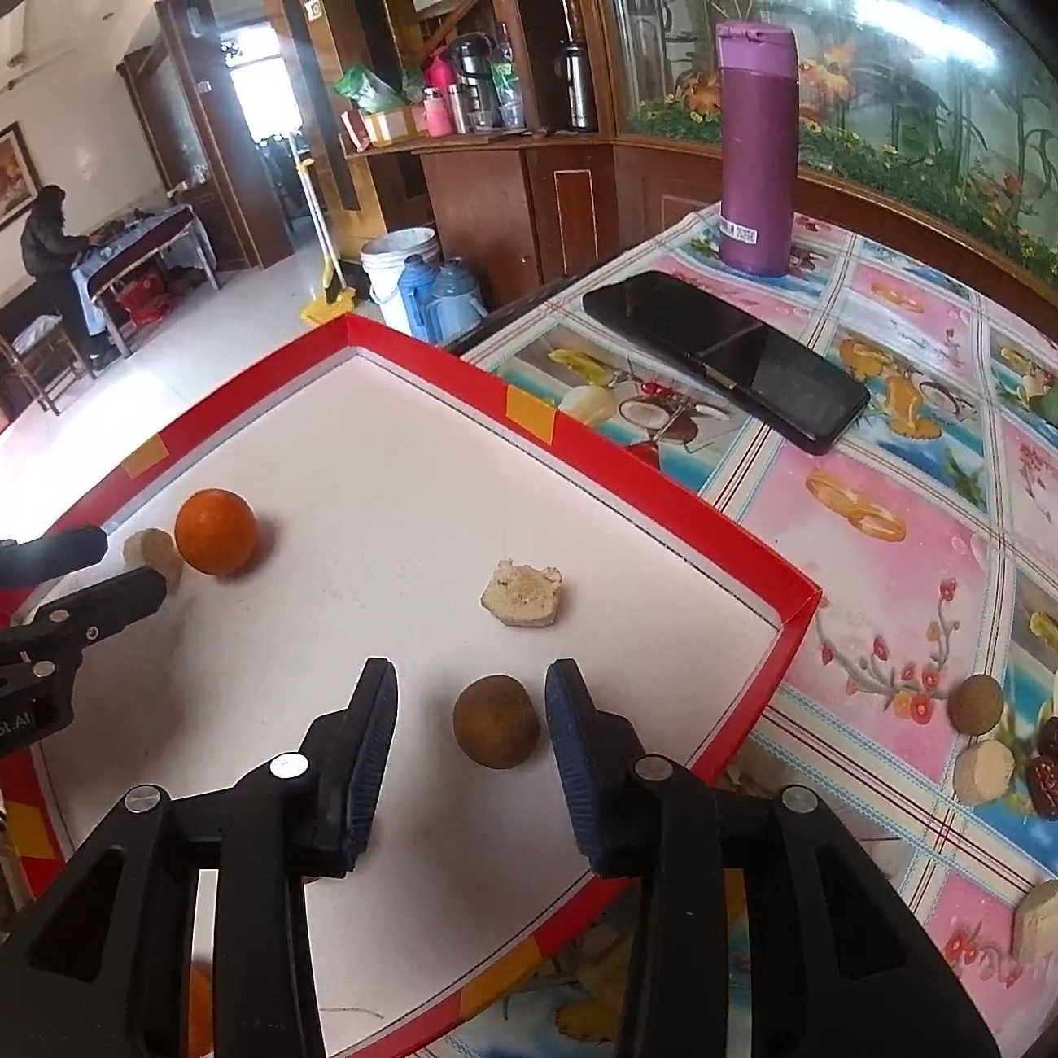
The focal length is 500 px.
Query: Of the brown round fruit at (498, 729) or the black phone at (688, 328), which would a left-moving sweep hit last?
Result: The brown round fruit.
Query: Which direction, right or left, would the brown round fruit at (498, 729) need to go to end up on the other side of the black phone at (688, 328) as seen by the camera?
Result: Right.
